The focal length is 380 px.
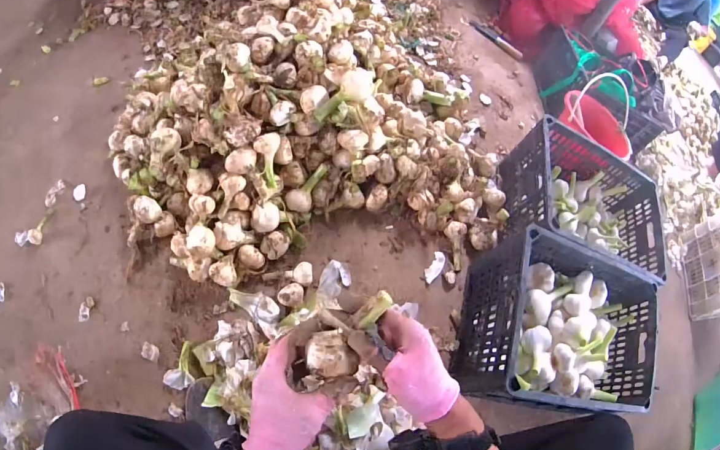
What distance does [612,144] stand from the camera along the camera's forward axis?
943mm

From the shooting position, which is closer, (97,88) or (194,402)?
(194,402)

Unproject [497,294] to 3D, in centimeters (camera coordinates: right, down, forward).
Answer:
(27.3, 13.4, 70.0)

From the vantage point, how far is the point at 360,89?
679 mm

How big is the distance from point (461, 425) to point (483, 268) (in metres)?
0.503

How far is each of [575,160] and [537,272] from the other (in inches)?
14.59

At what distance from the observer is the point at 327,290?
2.424 feet

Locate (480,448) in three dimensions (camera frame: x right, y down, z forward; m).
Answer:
(0.126, 0.215, 0.309)

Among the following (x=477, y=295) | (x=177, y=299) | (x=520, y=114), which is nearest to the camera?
(x=177, y=299)

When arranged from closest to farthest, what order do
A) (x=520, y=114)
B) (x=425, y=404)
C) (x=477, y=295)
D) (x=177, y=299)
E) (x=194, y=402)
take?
(x=425, y=404)
(x=194, y=402)
(x=177, y=299)
(x=477, y=295)
(x=520, y=114)

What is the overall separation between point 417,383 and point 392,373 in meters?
0.026

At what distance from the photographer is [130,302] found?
0.651m

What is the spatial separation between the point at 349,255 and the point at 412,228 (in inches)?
6.49

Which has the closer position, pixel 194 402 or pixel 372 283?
pixel 194 402

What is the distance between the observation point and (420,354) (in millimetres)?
328

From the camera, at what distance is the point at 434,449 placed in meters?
0.320

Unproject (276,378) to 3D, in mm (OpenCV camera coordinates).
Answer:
(-73, 141, 320)

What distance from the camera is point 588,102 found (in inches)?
36.46

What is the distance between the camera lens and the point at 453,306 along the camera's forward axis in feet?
2.605

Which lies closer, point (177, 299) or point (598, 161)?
point (177, 299)

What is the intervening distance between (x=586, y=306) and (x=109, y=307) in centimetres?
95.5

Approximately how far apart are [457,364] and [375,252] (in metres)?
0.298

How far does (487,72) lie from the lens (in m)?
1.136
